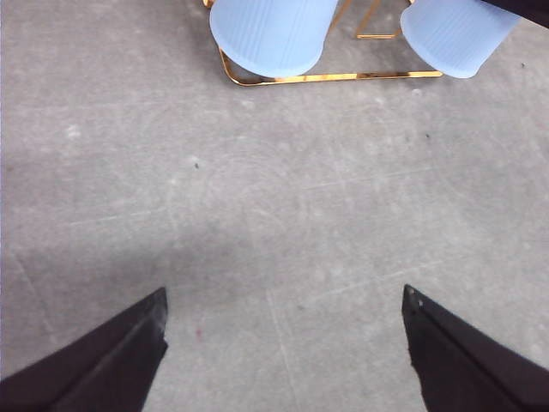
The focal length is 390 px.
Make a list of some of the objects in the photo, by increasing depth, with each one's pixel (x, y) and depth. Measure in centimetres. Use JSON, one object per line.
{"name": "light blue cup", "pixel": [266, 38], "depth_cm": 25.3}
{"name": "light blue cup", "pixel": [455, 38], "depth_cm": 32.0}
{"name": "gold wire rack", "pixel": [249, 80], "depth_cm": 32.3}

